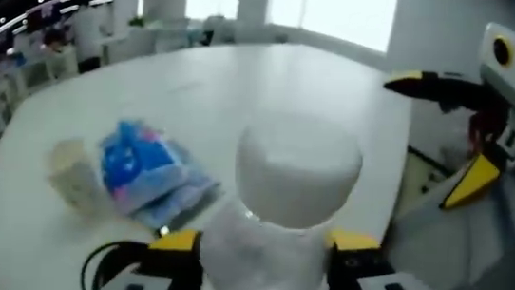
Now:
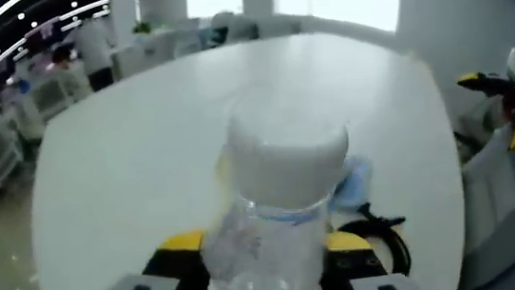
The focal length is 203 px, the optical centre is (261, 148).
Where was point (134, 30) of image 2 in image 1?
[129, 23]
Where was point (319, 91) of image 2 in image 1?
[238, 99]
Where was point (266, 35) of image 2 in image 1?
[242, 42]
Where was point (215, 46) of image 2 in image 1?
[200, 48]
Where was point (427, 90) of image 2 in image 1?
[392, 110]
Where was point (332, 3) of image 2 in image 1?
[323, 17]
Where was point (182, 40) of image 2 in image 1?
[171, 38]
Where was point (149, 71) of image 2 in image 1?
[111, 67]
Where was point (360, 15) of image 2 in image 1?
[351, 32]
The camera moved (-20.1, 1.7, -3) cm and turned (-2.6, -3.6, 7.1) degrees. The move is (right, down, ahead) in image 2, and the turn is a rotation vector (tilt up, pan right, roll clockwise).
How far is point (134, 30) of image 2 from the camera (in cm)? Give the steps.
Same point in image 1: (129, 23)
Lens distortion: too large to triangulate
Depth ≈ 242.2 cm
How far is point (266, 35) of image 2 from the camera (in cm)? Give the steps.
Same point in image 1: (242, 42)
Lens distortion: too large to triangulate
Depth ≈ 141.3 cm
